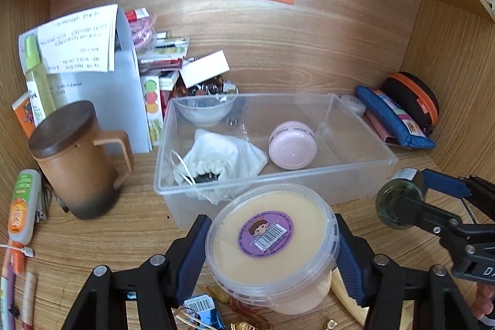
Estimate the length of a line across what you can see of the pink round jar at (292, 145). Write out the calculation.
Actual size: about 5.9 cm
Opposite edges: (268, 145), (316, 145)
Size in the image = 316 - 268 = 48 px
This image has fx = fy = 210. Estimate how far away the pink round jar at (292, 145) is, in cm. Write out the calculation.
Distance from the camera = focal length * actual size / size in the image = 210 * 5.9 / 48 = 25.8 cm
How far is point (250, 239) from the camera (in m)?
0.093
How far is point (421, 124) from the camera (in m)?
0.351
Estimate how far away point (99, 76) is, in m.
0.188
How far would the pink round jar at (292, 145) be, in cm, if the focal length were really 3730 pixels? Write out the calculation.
Distance from the camera = focal length * actual size / size in the image = 3730 * 5.9 / 48 = 458.5 cm
